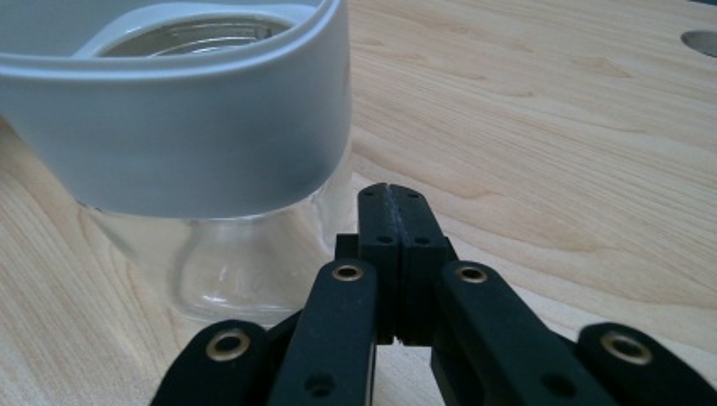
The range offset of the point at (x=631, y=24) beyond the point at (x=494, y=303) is 23.8 centimetres.
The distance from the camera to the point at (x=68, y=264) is 15.6 centimetres.
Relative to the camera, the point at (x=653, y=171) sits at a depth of 18.8 centimetres.
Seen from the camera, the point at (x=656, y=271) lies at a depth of 14.9 centimetres.
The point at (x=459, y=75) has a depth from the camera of 25.2 centimetres.
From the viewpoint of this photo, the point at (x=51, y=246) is 16.3 centimetres away.
